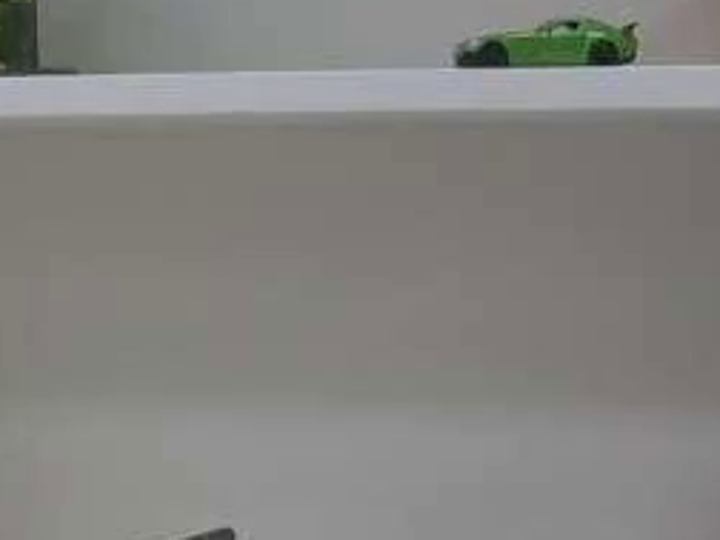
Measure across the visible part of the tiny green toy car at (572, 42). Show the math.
True size ≈ 7.6 cm
Endpoints: (469, 42), (638, 42)
Apparent size = 638 − 469 = 169 px
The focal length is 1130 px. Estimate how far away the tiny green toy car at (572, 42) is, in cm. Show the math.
Distance from the camera = focal length × true size ÷ apparent size = 1130 × 7.6 ÷ 169 = 50.8 cm
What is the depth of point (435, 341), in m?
0.742
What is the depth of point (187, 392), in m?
0.764
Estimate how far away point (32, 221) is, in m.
0.761
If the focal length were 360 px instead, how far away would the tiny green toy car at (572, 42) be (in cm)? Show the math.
Distance from the camera = focal length × true size ÷ apparent size = 360 × 7.6 ÷ 169 = 16.2 cm
